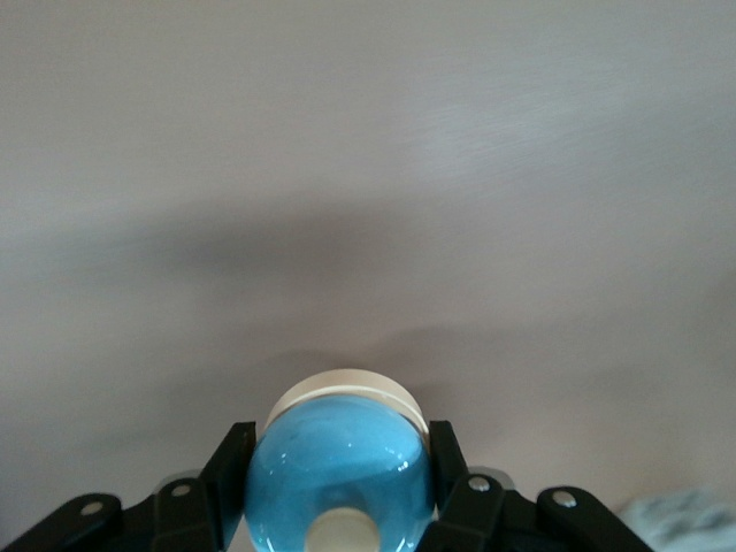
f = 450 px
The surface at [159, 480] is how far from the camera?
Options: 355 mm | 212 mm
212 mm
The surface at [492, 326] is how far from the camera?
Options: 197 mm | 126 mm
197 mm
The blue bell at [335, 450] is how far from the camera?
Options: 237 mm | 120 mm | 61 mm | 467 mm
120 mm
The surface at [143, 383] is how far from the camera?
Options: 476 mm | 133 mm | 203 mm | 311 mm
203 mm
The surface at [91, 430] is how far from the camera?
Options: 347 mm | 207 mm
207 mm
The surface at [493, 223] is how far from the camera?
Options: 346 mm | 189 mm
189 mm
